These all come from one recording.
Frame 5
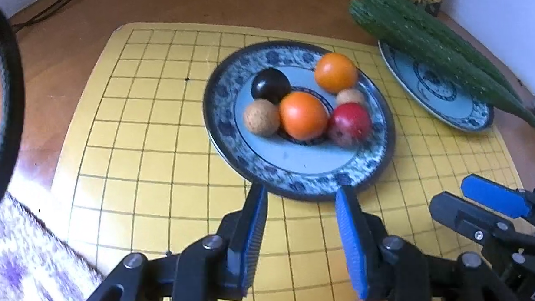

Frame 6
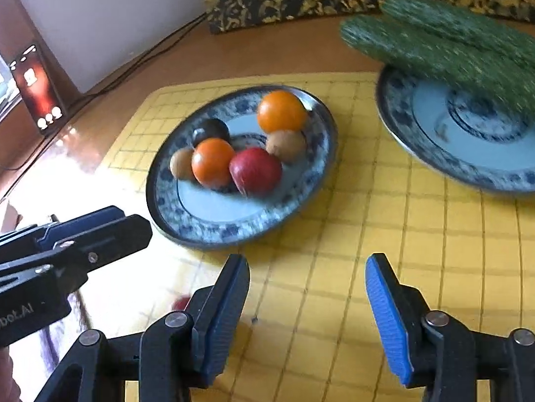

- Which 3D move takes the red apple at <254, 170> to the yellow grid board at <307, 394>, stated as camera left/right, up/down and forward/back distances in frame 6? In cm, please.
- Right 3 centimetres, down 11 centimetres, back 5 centimetres.
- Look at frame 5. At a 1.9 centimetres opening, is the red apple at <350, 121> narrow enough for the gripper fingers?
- No.
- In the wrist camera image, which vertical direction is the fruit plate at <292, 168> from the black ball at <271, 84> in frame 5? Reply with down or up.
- Down.
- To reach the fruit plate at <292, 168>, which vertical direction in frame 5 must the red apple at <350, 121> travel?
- Down.
